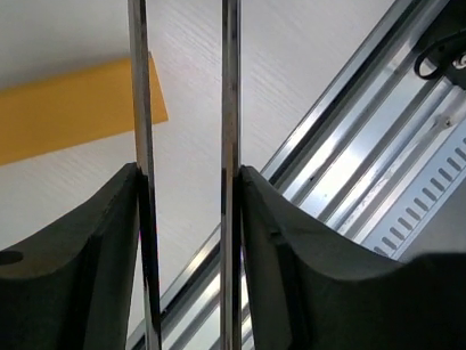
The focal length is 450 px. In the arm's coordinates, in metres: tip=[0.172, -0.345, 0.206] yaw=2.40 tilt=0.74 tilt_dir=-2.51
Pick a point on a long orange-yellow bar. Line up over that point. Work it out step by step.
Long orange-yellow bar: pixel (11, 124)
Spot straight below the gripper: (153, 111)
Error right in the picture: about -0.095 m
Error up in the picture: about -0.009 m
Picture right, in the arm's axes = (cos(yaw), sin(yaw)) = (cos(2.40), sin(2.40)) = (-0.737, 0.675)
Picture up, in the arm's axes = (-sin(yaw), cos(yaw)) = (-0.675, -0.737)
Move = error right * picture right + error up * picture up = -0.095 * (-0.737, 0.675) + (-0.009) * (-0.675, -0.737) = (0.076, -0.057) m
Target = tip + move = (0.172, -0.345) + (0.076, -0.057) = (0.248, -0.402) m
Length of the move = sqrt(0.076^2 + (-0.057)^2) = 0.095 m
Lined up before the move (within 0.02 m)? 0.095 >= 0.02, so no
